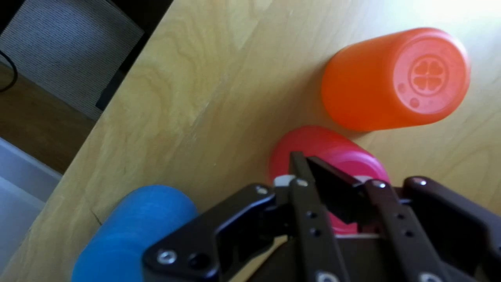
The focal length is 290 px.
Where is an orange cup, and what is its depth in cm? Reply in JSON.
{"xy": [395, 80], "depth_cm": 16.3}
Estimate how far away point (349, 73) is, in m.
0.200
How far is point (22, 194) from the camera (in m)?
0.818
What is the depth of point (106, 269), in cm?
16.2
